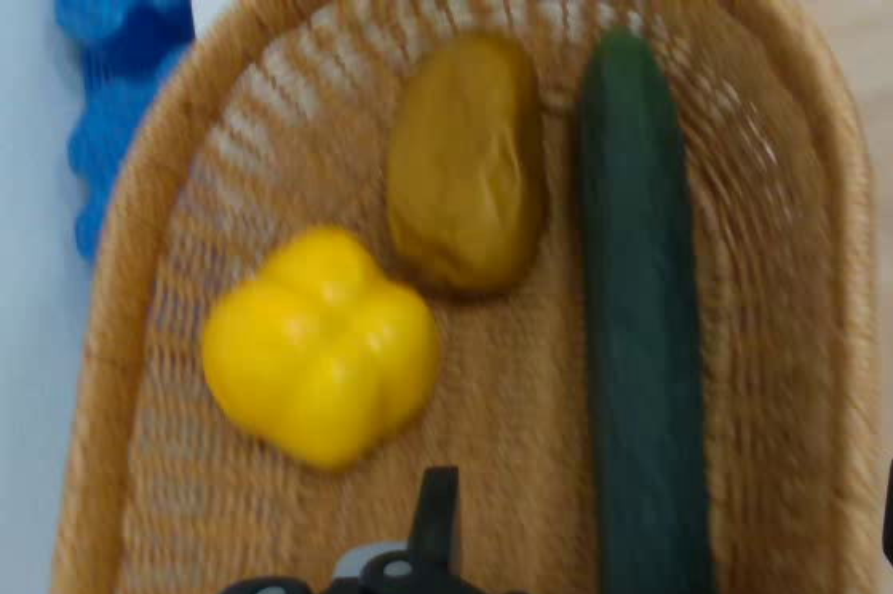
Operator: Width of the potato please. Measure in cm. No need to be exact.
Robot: 6 centimeters.
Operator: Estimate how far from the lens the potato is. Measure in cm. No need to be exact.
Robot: 34 centimeters.
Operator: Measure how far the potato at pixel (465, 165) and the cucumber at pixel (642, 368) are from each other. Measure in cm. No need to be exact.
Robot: 10 centimeters.
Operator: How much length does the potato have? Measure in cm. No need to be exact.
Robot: 10 centimeters.
